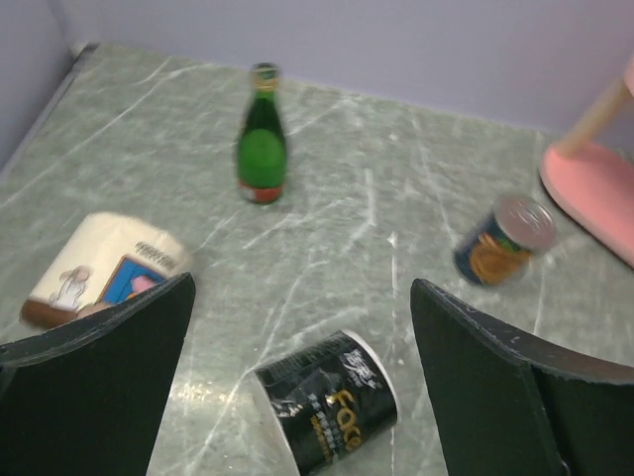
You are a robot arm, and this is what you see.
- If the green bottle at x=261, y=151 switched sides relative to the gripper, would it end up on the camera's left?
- no
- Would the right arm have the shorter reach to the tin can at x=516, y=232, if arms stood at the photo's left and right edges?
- yes
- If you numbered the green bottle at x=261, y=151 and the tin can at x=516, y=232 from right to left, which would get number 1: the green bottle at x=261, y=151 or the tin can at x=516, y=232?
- the tin can
